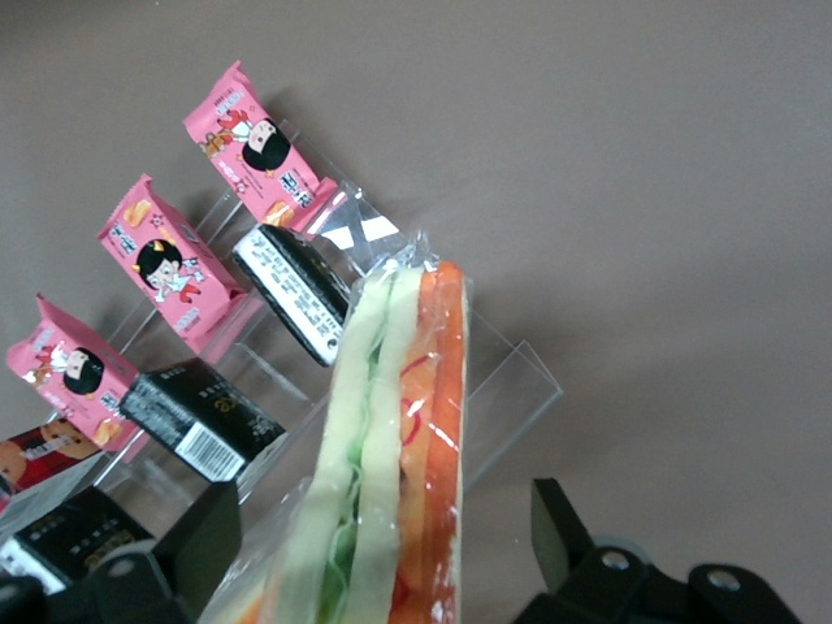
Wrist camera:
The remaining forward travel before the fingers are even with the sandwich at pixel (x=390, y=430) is 1.7 centimeters.
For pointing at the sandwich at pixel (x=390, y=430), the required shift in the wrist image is up.
